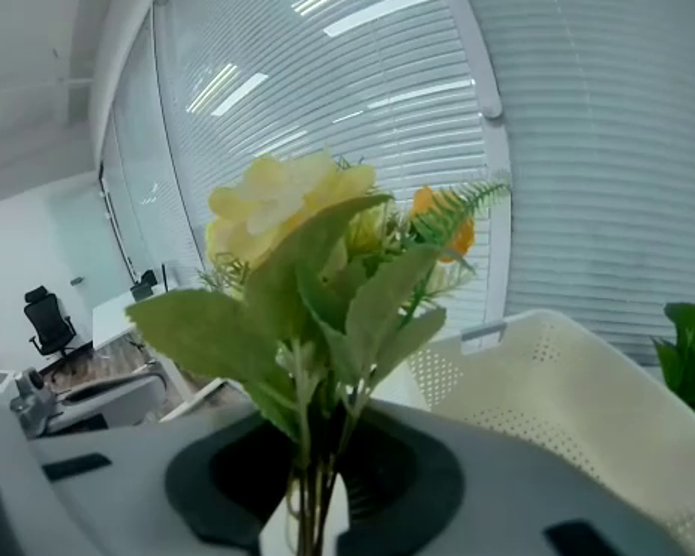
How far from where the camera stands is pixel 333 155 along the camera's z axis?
1.474 ft

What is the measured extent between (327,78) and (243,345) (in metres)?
0.534

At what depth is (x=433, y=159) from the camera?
1.189 ft

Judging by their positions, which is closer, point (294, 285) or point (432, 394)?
point (294, 285)

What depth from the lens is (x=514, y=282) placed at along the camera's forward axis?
36.8 centimetres

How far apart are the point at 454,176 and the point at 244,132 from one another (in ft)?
1.799

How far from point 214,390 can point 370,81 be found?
6.124ft

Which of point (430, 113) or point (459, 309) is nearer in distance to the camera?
point (430, 113)

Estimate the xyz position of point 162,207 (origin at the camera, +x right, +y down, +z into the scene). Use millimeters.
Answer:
(-990, -391, 974)

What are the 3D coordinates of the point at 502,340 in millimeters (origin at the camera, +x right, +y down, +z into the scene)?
(219, 87, 281)

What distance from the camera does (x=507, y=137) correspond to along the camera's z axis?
0.928 feet

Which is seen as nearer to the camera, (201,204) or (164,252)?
(201,204)

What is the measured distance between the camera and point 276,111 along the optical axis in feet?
1.521

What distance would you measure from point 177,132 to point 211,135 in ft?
0.943

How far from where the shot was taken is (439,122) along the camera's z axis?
33.1 centimetres

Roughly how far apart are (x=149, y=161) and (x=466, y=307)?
1553 millimetres

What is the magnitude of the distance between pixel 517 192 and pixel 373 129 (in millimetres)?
277

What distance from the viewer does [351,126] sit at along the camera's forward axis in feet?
1.331

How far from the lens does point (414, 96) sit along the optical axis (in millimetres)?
331

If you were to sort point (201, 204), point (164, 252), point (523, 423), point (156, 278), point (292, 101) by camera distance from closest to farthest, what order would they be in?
point (523, 423)
point (292, 101)
point (201, 204)
point (164, 252)
point (156, 278)

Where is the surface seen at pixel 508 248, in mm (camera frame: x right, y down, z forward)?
(273, -52, 342)

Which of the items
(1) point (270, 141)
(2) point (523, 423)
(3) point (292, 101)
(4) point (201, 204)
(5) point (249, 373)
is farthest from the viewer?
(4) point (201, 204)

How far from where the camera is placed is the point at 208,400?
1.298 metres
